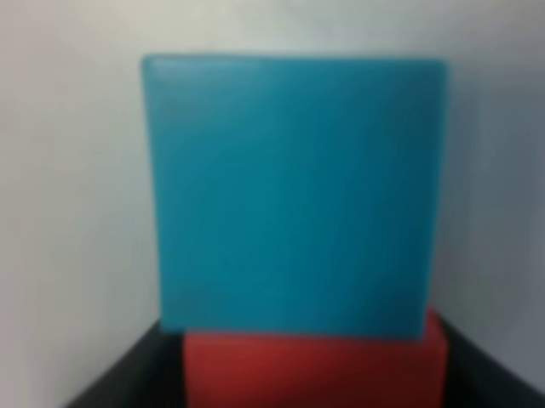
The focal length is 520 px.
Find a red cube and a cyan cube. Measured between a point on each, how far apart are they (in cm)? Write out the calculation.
Red cube: at (316, 371), depth: about 9.5 cm
Cyan cube: at (294, 195), depth: about 8.5 cm
Gap across the image: about 3.2 cm
Depth gap = 9.5 - 8.5 = 1.0 cm
Distance = sqrt(gap across the image^2 + depth gap^2) = sqrt(3.2^2 + 1.0^2) = 3.4 cm
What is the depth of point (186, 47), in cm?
11.0
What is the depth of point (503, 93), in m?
0.111
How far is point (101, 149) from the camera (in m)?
0.117
